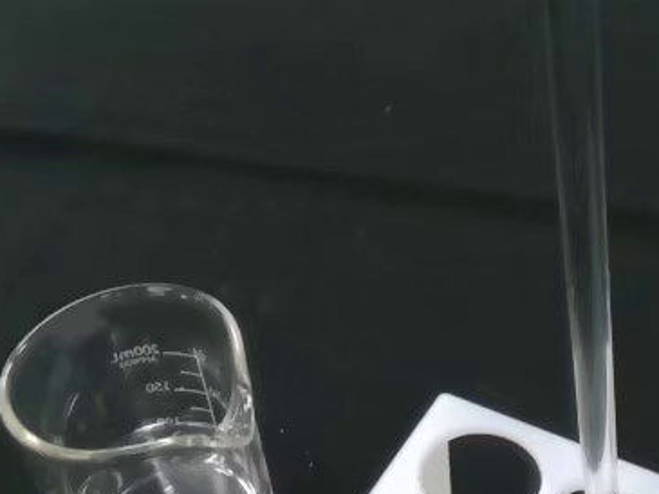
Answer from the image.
viewer distance to the spot at column 645, row 47: 23.5 inches
the spot at column 329, row 146 distance from viewpoint: 21.9 inches
depth to the spot at column 307, row 96: 23.4 inches
the spot at column 73, row 78 distance from lens: 24.7 inches
Euclidean distance the spot at column 73, row 78 to the spot at column 645, row 47: 12.4 inches
